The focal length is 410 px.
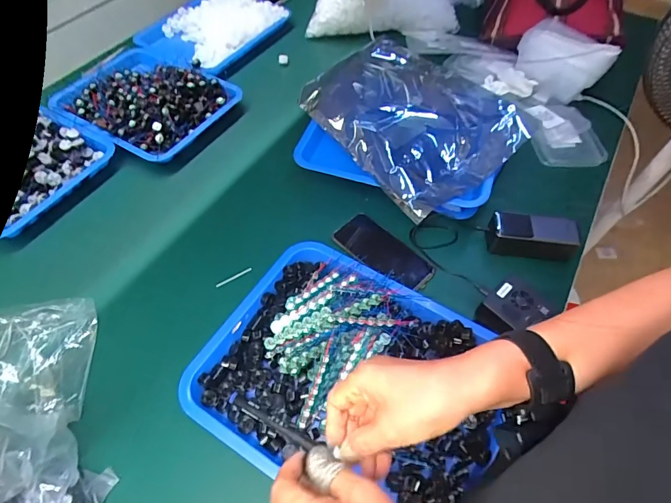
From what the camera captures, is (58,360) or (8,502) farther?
(58,360)

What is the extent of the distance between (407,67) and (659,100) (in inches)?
16.55

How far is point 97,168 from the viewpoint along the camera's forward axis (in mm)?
750

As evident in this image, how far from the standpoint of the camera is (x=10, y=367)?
0.539 meters

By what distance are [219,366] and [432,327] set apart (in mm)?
299

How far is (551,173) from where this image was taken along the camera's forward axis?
0.773 metres

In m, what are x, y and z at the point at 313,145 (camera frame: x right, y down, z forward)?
(-0.038, -0.182, 0.708)

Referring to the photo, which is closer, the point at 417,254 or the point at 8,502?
the point at 8,502

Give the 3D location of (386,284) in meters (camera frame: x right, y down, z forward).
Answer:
(0.074, 0.048, 0.605)

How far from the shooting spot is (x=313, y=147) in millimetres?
706

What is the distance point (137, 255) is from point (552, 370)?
2.663 feet

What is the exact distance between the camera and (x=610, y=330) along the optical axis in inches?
12.36

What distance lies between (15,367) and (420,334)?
0.542 meters

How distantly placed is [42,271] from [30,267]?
0.068ft

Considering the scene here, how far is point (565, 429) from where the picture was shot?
0.274 metres

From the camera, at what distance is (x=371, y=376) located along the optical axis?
327 millimetres

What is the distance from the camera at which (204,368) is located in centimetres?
54.4

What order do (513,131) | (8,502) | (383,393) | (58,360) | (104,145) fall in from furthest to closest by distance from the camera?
(104,145) > (513,131) > (58,360) > (8,502) > (383,393)

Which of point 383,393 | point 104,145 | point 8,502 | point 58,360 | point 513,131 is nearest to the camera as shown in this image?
point 383,393

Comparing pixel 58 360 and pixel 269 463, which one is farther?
pixel 58 360

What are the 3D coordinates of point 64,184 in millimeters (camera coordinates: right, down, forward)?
(-473, -117, 714)

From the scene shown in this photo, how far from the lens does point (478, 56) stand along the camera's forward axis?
0.882 m

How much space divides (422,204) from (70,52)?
0.759 metres
